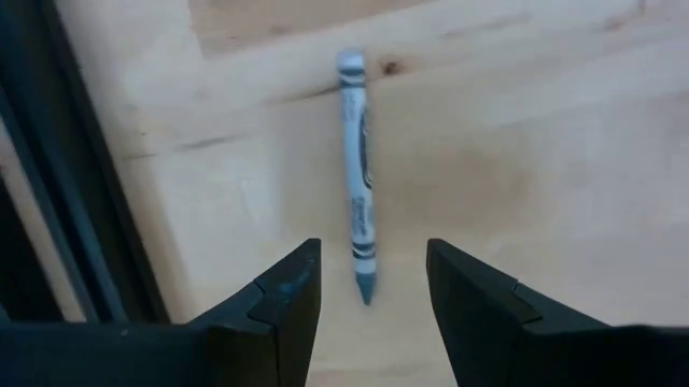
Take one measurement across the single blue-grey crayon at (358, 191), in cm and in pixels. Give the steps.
Real size ≈ 9.2 cm
Endpoints: (350, 50), (366, 305)
Size in pixels = √((366 − 350)² + (305 − 50)²) = 256 px
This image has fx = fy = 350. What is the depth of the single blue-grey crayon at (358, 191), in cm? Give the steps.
Depth = focal length × real size ÷ size in pixels = 350 × 9.2 ÷ 256 = 12.6 cm
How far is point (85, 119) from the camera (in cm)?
12.9
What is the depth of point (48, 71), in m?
0.124
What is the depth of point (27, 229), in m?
0.139
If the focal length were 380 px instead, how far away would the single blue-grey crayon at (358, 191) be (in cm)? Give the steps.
Depth = focal length × real size ÷ size in pixels = 380 × 9.2 ÷ 256 = 13.7 cm
